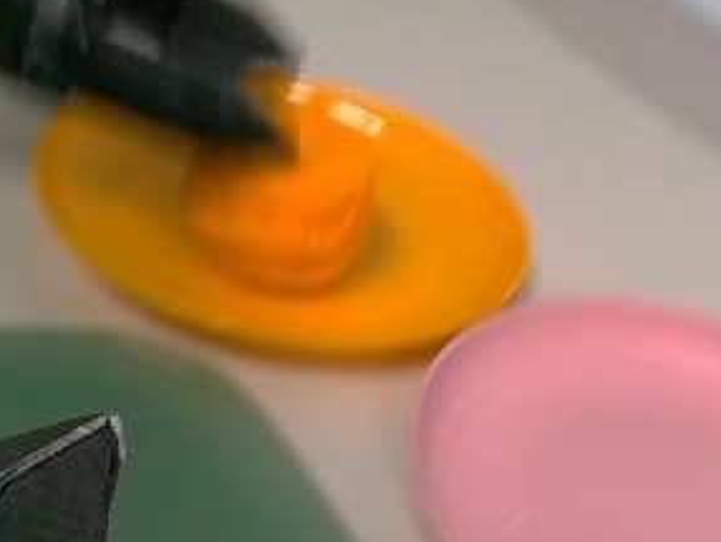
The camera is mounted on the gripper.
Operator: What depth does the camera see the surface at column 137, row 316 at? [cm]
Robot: Maybe 34.4 centimeters.
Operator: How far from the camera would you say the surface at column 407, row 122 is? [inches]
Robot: 18.8 inches.
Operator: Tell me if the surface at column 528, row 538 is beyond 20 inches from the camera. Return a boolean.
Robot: false
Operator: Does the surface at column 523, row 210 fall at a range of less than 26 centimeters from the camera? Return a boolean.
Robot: false
